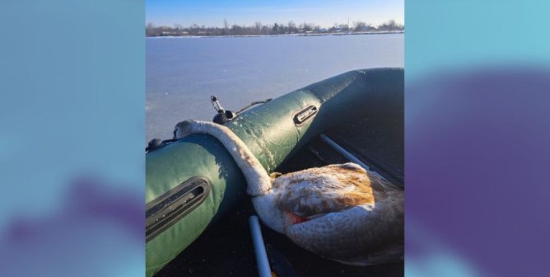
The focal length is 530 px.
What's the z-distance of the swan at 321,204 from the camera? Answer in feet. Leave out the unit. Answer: 5.8
